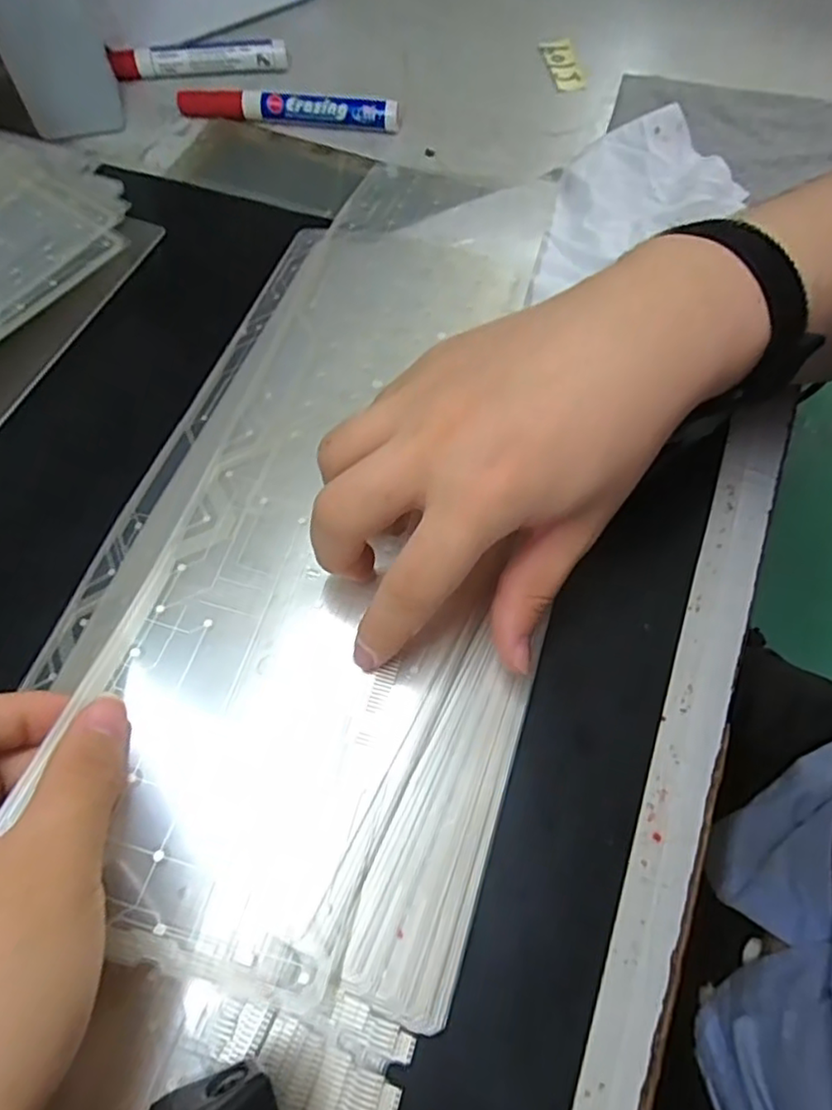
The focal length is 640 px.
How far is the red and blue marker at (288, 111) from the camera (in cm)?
39.5
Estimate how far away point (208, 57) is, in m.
0.406
